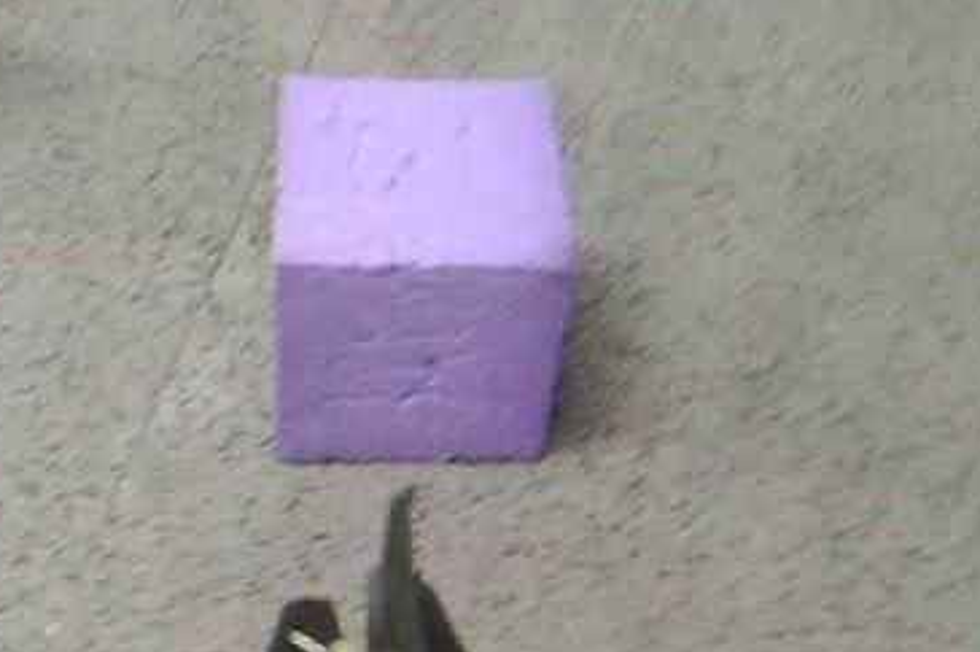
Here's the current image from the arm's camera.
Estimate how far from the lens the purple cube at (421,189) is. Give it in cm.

26.5

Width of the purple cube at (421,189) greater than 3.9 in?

no

